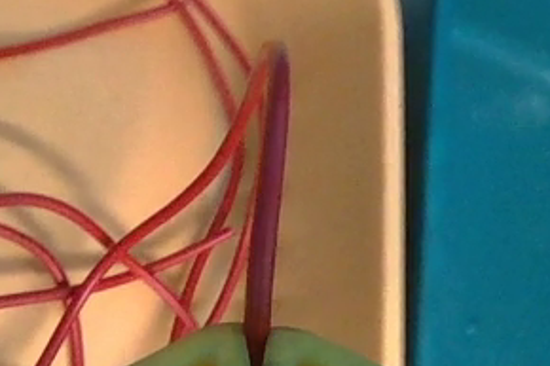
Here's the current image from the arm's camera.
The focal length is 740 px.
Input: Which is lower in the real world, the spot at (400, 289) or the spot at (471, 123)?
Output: the spot at (471, 123)
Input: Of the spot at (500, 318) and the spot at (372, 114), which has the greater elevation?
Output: the spot at (372, 114)
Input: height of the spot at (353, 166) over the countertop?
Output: ~2 inches
